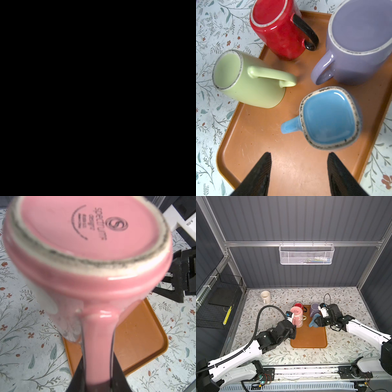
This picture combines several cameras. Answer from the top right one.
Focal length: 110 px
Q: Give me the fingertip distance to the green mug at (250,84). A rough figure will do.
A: 0.12 m
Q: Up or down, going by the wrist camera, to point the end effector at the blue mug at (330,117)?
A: up
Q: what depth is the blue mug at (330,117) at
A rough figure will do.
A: 0.10 m
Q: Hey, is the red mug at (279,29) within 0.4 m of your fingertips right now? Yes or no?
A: yes
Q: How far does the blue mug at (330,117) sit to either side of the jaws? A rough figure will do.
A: right: 0.03 m
